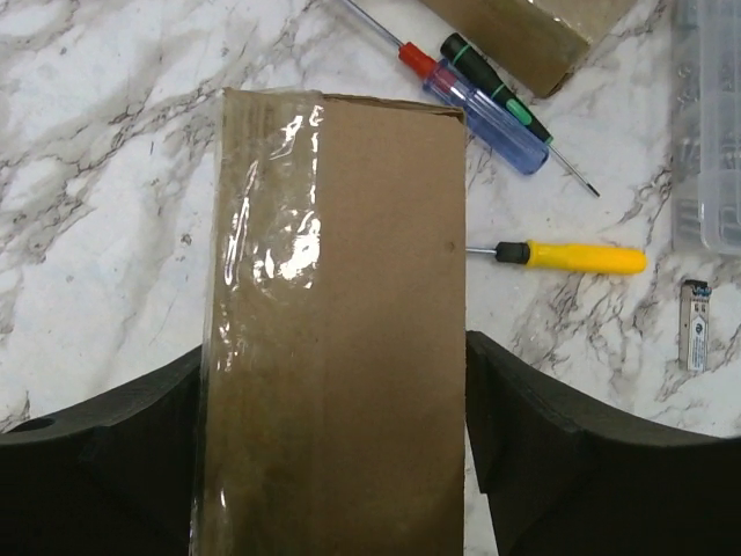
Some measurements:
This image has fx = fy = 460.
Question: Pick the box at column 336, row 361 as your reference: is the blue screwdriver at column 490, row 122 to the left or to the right in the frame?
Answer: right

Question: Hey, how would you shift the yellow-handled screwdriver at column 574, row 257 so it ends up where the box at column 336, row 361 is? Use the camera's left/right, up/down and forward/back. In mm, please.
Answer: 137 left, 33 down, 194 back

Question: To head to the yellow-handled screwdriver at column 574, row 257, should the blue screwdriver at column 490, row 122 move down or up in the image?
Answer: down

